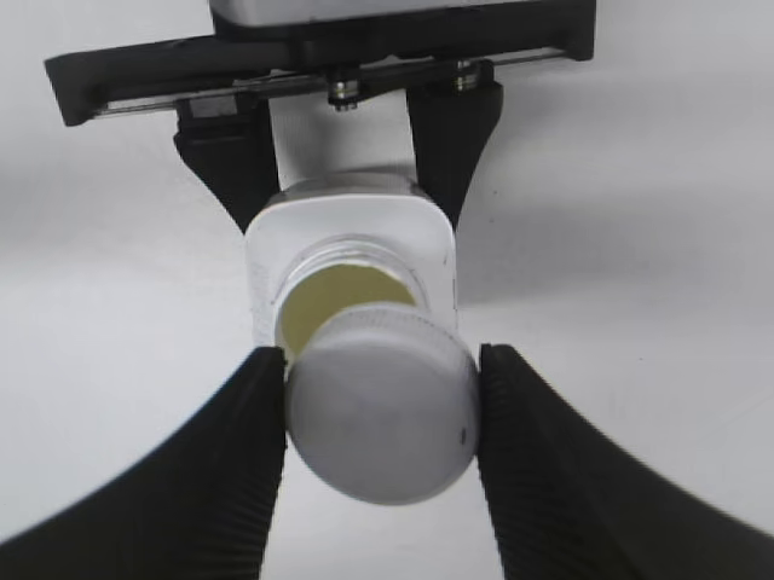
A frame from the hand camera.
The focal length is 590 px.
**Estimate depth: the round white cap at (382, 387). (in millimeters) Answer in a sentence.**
From where the picture was taken, the round white cap at (382, 387) is about 107 mm away.

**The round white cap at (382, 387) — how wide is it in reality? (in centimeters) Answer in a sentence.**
The real width of the round white cap at (382, 387) is roughly 3.6 cm.

